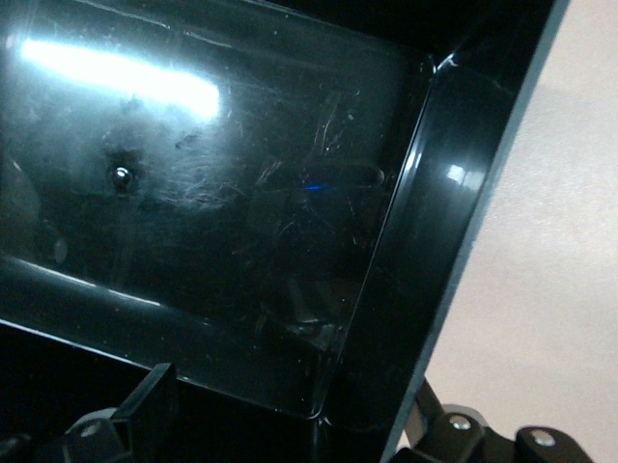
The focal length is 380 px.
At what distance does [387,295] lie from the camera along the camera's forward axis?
178mm

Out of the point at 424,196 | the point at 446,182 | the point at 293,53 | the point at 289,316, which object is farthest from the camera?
the point at 289,316

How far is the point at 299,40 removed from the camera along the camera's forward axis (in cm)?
20.0

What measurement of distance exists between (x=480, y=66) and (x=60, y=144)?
223 mm

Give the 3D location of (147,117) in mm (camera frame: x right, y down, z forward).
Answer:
(-93, -66, 210)

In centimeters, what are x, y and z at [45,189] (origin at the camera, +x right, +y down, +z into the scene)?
(-15.8, -2.6, 22.0)

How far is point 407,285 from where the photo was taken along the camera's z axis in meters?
0.153

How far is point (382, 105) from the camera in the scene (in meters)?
0.203

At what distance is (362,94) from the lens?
0.203 m

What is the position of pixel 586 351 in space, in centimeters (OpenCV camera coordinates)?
(16.5, 7.1, 22.2)

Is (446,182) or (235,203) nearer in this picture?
(446,182)

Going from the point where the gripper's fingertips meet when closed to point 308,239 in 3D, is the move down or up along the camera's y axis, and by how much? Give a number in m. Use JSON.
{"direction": "up", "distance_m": 0.056}

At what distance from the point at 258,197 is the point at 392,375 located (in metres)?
0.122

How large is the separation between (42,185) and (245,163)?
123 millimetres

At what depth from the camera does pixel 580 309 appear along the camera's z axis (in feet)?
0.716

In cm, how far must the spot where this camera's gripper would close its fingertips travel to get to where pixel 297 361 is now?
6.8

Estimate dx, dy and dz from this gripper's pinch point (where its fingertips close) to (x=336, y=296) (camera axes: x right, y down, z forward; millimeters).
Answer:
(26, -22, 57)

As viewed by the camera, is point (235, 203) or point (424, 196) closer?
point (424, 196)

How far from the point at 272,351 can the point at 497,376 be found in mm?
139

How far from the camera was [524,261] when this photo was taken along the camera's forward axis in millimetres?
217

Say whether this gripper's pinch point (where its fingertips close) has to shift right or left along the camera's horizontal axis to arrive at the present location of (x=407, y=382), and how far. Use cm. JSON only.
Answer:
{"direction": "right", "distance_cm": 4.2}

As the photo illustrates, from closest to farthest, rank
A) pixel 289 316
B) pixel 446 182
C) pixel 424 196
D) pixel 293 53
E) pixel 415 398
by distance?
1. pixel 415 398
2. pixel 446 182
3. pixel 424 196
4. pixel 293 53
5. pixel 289 316

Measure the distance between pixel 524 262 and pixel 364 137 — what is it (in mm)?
119

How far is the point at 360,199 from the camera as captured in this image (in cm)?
21.1

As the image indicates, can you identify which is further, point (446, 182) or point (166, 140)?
point (166, 140)

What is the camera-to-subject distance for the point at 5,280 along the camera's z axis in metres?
0.230

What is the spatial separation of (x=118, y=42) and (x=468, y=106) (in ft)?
0.613
